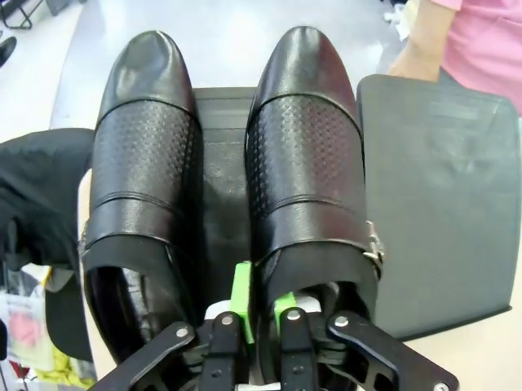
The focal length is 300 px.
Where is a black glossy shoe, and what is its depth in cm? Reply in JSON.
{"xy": [303, 148], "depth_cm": 14.8}
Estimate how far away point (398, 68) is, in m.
0.447
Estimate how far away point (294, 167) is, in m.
0.145
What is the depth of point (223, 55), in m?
1.407
